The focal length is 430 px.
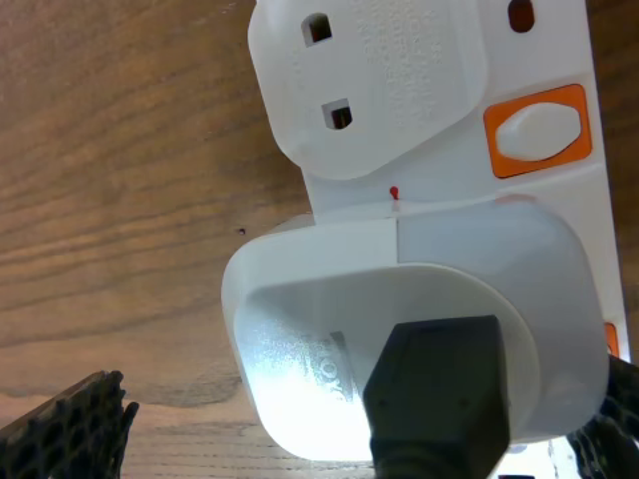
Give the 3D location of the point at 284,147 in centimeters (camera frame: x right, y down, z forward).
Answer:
(-0.8, -2.1, 9.9)

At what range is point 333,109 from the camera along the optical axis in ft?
0.31

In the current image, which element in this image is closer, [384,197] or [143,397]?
[384,197]

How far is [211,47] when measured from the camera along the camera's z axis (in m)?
0.13

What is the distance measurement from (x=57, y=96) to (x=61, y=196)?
36 millimetres

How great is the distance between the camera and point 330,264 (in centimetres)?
7.4

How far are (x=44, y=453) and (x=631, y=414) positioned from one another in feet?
0.32

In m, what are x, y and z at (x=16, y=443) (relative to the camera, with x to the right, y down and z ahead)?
(-0.046, 0.031, 0.066)

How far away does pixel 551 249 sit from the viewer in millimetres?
68

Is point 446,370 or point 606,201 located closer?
point 446,370

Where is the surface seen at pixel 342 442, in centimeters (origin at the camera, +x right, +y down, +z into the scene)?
(0.5, 4.0, 8.6)

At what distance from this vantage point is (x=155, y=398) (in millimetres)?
176

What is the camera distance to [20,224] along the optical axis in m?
0.17

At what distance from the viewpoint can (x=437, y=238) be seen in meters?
0.07

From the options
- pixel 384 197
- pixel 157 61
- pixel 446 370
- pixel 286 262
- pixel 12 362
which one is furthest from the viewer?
pixel 12 362

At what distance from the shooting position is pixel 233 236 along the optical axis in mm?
145

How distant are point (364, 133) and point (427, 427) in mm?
66

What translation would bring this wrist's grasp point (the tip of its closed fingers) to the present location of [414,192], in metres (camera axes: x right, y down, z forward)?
(0.021, -0.045, 0.002)

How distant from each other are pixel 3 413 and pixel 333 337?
0.22 metres

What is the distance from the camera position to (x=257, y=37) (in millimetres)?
94

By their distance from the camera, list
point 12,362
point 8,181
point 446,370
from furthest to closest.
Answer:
point 12,362 > point 8,181 > point 446,370

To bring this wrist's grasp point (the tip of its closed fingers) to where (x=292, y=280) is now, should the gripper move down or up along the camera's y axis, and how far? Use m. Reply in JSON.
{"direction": "up", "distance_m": 0.027}

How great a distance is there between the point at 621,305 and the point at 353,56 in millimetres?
83

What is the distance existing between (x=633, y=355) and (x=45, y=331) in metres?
0.21

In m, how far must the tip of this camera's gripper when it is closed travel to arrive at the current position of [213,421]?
0.09

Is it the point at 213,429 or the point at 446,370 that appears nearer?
the point at 446,370

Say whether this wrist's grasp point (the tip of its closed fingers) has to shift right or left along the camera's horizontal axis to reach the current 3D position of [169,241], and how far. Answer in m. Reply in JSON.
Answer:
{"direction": "left", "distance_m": 0.053}
